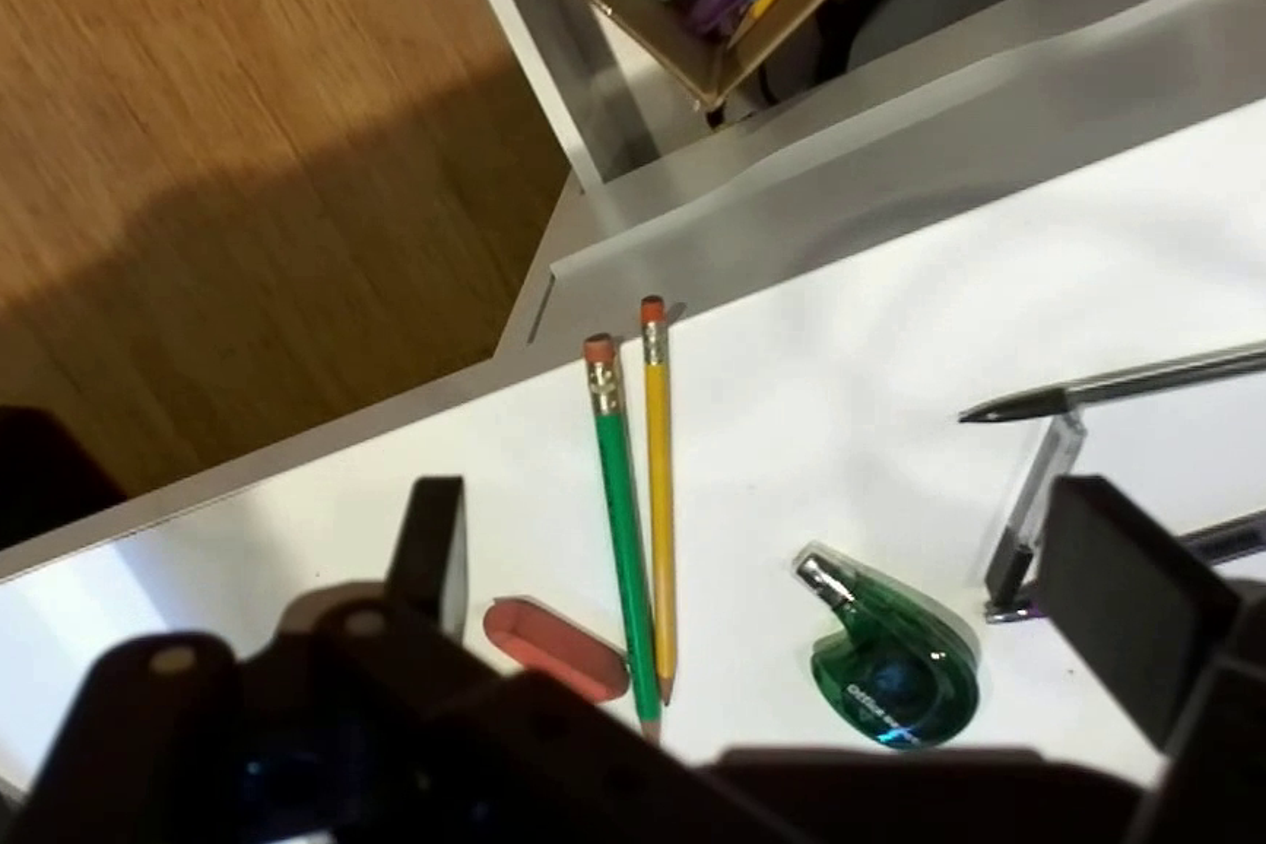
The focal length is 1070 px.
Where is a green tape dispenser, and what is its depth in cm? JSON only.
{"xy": [898, 659], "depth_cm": 36.6}
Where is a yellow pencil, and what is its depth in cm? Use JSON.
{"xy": [659, 494], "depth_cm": 35.6}
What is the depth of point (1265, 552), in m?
0.342
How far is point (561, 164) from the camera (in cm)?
107.3
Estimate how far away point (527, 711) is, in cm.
9.2
